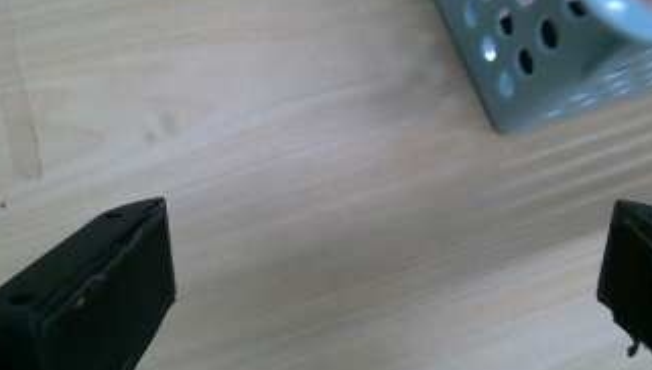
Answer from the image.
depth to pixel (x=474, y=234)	7 inches.
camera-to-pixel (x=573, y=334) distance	6 inches.
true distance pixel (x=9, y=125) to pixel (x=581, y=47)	8 inches.
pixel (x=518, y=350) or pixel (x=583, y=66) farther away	Pixel (x=518, y=350).
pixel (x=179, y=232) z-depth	6 inches.
